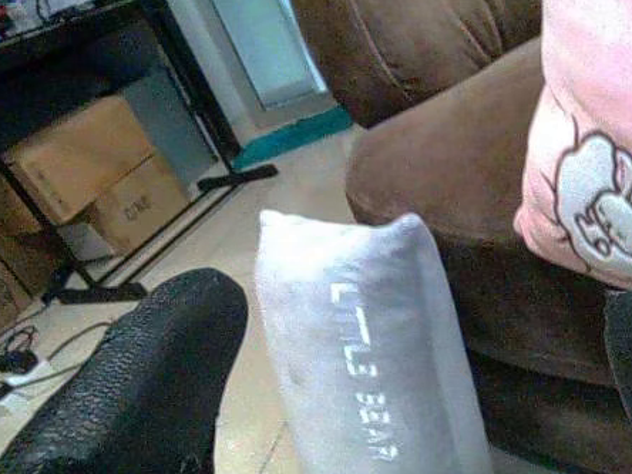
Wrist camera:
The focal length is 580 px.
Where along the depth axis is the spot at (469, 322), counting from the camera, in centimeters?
51.4 cm

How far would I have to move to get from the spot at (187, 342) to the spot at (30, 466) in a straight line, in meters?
0.023 m

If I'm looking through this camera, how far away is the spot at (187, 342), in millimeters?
78 mm

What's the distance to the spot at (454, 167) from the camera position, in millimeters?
488 mm

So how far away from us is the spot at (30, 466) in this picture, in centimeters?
6.1 cm

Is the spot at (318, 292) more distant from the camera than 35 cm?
yes

